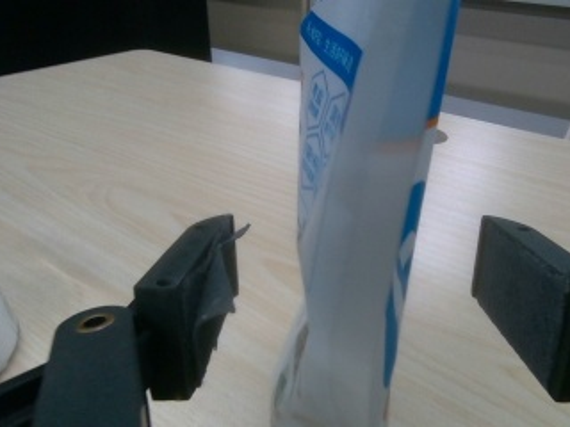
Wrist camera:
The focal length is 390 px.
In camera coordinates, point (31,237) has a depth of 27.3cm.
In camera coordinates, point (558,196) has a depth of 30.7cm.
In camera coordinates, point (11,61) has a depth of 91.8cm.
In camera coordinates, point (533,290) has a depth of 7.3cm.
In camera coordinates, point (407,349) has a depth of 19.3cm.
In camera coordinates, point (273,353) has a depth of 19.4cm.
